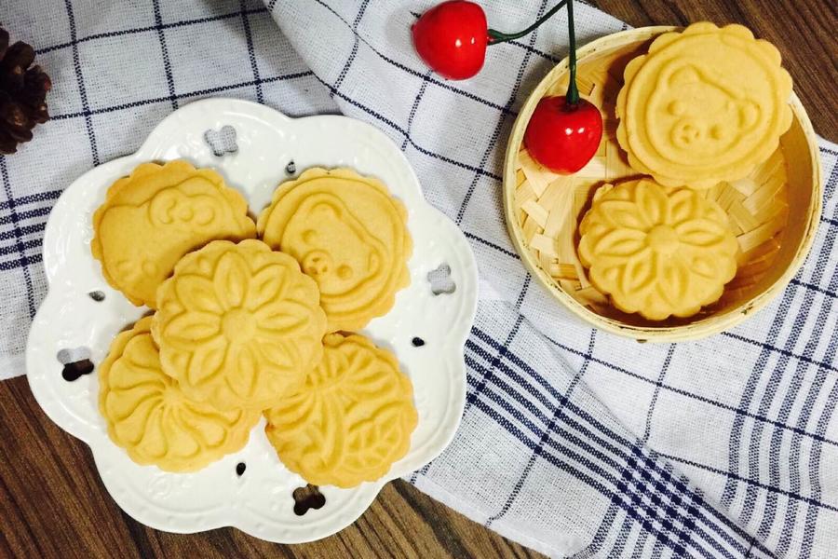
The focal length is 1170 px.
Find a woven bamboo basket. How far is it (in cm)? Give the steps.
Position in the image: (747, 205)
Edges: (504, 166), (811, 244)
Apparent size = √((811 − 504)² + (244 − 166)²) = 317 px
Physical size ≈ 13.1 cm
Distance = focal length × physical size ÷ apparent size = 1170 × 13.1 ÷ 317 = 48.4 cm
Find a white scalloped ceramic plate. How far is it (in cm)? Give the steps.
Position in the image: (257, 184)
Edges: (86, 442), (421, 196)
Apparent size = √((421 − 86)² + (442 − 196)²) = 416 px
Physical size ≈ 16.8 cm
Distance = focal length × physical size ÷ apparent size = 1170 × 16.8 ÷ 416 = 47.2 cm
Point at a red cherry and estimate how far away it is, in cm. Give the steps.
Position in the image: (563, 134)
Edges: (530, 152), (601, 115)
Apparent size = √((601 − 530)² + (152 − 115)²) = 80 px
Physical size ≈ 3.1 cm
Distance = focal length × physical size ÷ apparent size = 1170 × 3.1 ÷ 80 = 45.3 cm
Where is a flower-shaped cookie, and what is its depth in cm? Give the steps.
Position in the image: (704, 106)
Edges: (622, 147), (780, 67)
Apparent size = √((780 − 622)² + (147 − 67)²) = 177 px
Physical size ≈ 7.0 cm
Distance = focal length × physical size ÷ apparent size = 1170 × 7.0 ÷ 177 = 46.3 cm
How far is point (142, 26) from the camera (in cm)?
47.9
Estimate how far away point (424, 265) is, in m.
0.48
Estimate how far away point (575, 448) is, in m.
0.50
